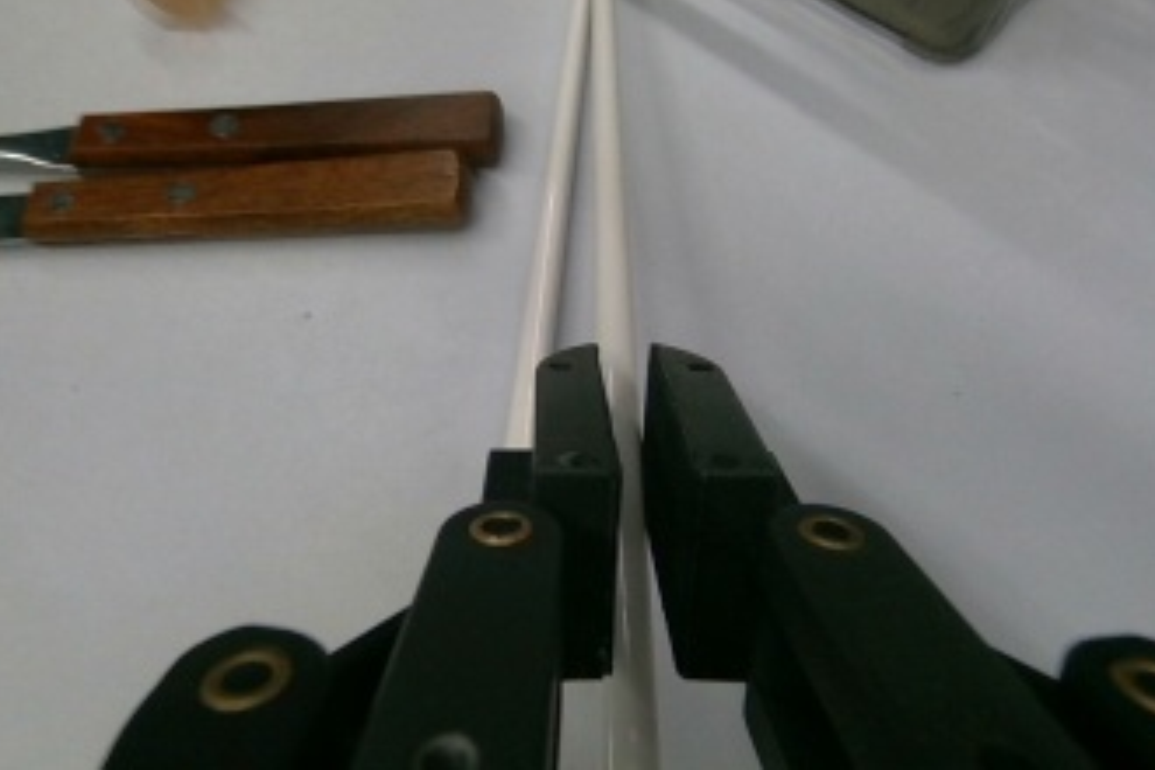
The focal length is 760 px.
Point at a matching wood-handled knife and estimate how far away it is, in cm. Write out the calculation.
Position in the image: (400, 190)
Edge pixels: (134, 176), (137, 238)
Apparent span = √((137 - 134)² + (238 - 176)²) = 62 px
Real span ≈ 1.4 cm
Depth = focal length × real span / apparent span = 760 × 1.4 / 62 = 17.2 cm
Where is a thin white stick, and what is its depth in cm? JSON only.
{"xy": [544, 295], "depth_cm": 15.4}
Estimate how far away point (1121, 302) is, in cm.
14.2
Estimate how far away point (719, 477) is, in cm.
7.0
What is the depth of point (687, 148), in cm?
16.6
